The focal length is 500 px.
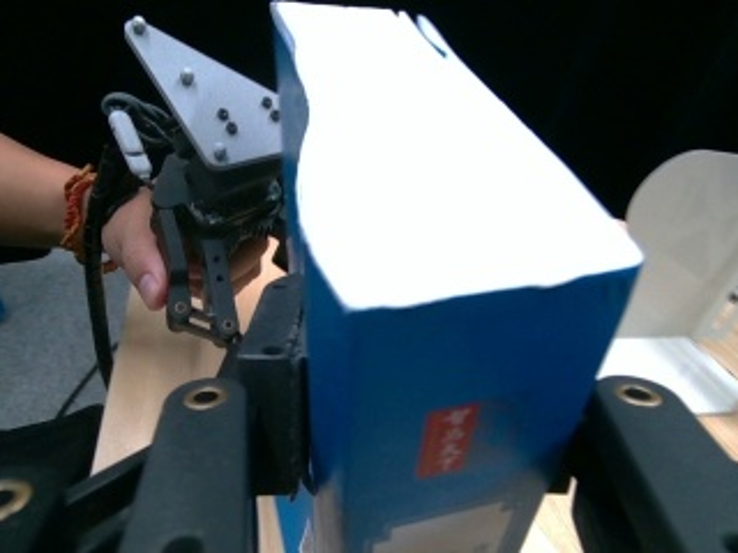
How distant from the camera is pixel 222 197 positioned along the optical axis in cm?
22.8

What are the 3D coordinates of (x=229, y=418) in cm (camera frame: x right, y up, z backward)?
(-1.8, -1.9, -6.5)

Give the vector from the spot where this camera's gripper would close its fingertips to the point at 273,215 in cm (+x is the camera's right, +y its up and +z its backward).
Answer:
(-5.4, 4.1, -14.8)

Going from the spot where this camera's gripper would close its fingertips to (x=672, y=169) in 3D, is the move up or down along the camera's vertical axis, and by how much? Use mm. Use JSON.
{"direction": "up", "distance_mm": 84}

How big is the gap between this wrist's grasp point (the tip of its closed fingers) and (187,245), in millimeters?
163

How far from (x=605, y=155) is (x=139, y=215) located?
1.485m

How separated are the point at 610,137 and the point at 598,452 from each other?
1576 millimetres

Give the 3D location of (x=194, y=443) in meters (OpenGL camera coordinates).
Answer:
(-0.021, -0.020, -0.060)

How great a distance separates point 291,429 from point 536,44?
1.402 m

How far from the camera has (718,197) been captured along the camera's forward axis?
0.382m

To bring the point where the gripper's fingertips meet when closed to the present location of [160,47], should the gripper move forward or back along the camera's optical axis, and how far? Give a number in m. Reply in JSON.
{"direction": "forward", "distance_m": 0.086}

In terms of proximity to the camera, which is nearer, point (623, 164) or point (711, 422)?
point (711, 422)

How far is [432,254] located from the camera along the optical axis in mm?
53

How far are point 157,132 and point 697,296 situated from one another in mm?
445

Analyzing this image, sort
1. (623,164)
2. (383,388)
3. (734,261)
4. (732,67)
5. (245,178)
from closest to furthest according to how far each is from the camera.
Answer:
(383,388)
(245,178)
(734,261)
(732,67)
(623,164)

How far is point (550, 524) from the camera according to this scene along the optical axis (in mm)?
292

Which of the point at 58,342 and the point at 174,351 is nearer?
the point at 174,351

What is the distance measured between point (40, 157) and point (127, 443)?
0.190 m

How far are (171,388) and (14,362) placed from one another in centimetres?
104.1

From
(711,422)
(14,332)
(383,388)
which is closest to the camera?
(383,388)

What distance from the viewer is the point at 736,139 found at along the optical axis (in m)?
1.422

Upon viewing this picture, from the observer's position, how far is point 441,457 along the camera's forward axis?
6.5 cm

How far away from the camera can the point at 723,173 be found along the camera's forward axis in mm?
371

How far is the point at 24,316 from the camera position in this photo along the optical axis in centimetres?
121.9

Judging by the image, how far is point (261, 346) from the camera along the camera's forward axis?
2.96 inches

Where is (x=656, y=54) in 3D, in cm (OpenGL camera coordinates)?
(73.5, 57.1, -131.1)
